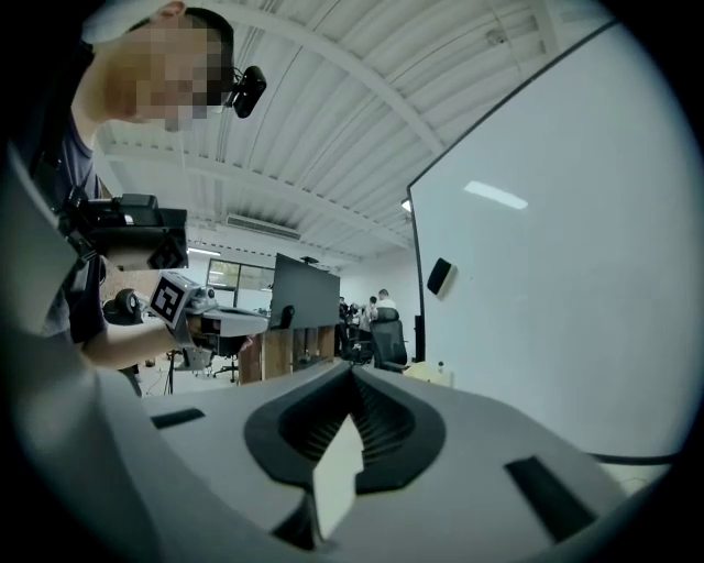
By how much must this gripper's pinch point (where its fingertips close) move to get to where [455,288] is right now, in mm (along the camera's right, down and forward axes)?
(316, -23, 339)

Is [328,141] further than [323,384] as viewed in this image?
Yes

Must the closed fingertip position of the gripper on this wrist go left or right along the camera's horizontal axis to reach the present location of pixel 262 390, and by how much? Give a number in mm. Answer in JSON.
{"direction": "left", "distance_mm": 36}

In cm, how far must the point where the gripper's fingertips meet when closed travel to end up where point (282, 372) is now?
222.4

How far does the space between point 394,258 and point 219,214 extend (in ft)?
13.640

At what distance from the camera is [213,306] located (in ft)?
0.812

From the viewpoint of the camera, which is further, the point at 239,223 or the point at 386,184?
the point at 239,223

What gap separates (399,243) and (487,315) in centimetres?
365.9

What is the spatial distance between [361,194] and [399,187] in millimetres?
594

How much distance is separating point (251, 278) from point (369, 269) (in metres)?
3.179

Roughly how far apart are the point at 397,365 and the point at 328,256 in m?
3.531

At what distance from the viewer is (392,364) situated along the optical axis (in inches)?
53.03

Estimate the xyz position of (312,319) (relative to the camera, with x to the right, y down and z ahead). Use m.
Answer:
(-0.461, 0.483, 1.892)

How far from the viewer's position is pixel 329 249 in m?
4.463

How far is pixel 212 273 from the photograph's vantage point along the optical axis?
3368mm

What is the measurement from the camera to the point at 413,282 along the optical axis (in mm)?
3847

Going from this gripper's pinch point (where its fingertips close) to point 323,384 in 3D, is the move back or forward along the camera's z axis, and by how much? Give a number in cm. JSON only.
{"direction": "back", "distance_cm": 2.5}

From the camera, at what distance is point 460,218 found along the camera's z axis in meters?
0.438

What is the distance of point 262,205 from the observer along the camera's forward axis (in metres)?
2.528

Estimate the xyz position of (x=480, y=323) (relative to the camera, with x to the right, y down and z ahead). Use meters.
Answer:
(0.332, 0.118, 0.360)

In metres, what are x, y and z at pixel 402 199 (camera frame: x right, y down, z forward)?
(0.823, -1.303, 2.517)

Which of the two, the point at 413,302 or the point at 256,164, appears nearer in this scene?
the point at 256,164

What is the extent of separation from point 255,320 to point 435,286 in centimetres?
48.5

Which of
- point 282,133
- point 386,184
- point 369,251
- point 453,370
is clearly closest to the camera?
point 453,370

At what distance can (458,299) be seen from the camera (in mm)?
434

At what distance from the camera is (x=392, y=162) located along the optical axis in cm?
178.6

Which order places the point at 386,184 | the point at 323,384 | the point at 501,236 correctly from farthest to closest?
1. the point at 386,184
2. the point at 501,236
3. the point at 323,384
